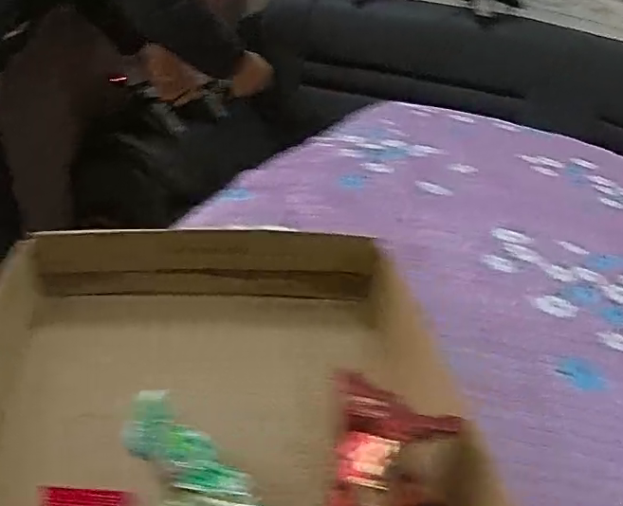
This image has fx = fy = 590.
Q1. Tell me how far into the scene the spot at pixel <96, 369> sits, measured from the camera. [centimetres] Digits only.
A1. 26.4

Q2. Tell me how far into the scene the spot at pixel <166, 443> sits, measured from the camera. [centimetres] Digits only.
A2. 20.9

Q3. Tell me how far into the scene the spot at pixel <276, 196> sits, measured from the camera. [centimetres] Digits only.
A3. 44.9

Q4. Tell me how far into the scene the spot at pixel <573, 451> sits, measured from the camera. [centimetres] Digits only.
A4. 24.1

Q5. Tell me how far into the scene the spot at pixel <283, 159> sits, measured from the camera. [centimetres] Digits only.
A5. 52.9

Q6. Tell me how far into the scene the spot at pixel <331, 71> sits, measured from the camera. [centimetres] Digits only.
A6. 158.2

